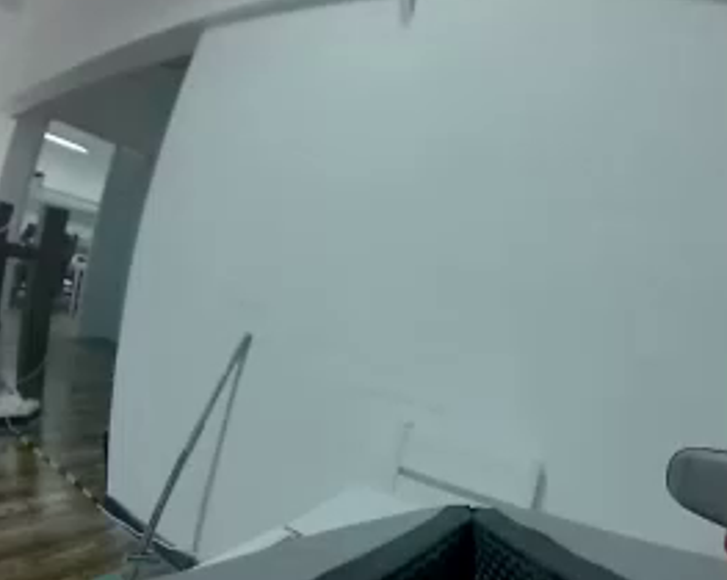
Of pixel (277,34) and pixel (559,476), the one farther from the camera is pixel (277,34).
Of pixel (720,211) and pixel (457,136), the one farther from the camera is pixel (457,136).
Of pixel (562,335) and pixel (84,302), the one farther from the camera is pixel (84,302).
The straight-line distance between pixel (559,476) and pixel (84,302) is 4900 millimeters.
